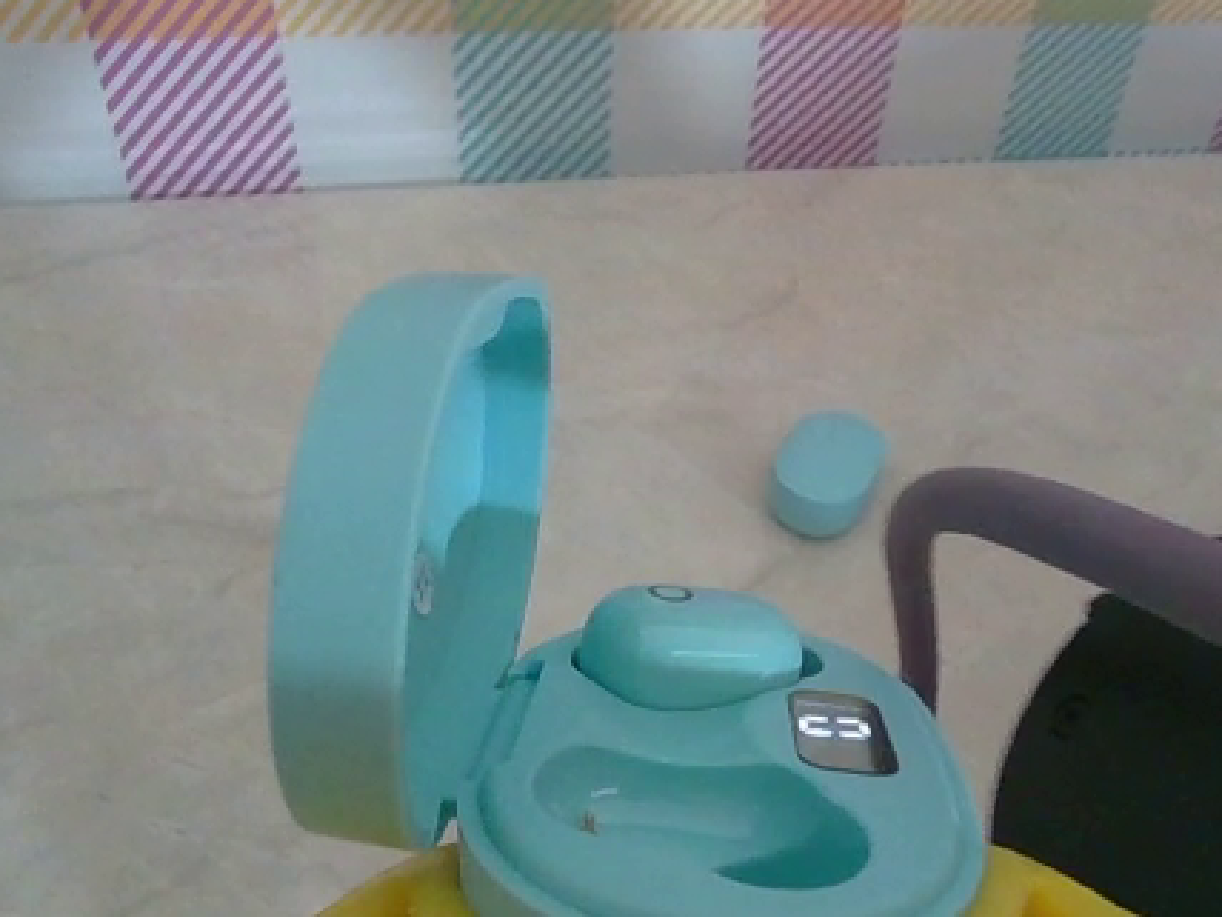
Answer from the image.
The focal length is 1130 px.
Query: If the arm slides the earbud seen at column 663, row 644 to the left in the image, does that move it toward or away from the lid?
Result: Toward.
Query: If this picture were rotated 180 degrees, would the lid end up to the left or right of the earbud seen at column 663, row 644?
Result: Right.
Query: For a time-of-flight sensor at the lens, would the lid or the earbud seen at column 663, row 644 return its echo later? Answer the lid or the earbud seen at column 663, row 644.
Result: The earbud.
